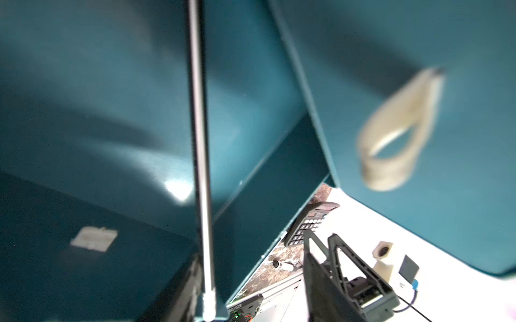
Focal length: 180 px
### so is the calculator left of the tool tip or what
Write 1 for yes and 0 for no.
0

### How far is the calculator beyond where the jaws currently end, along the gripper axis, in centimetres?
27.2cm

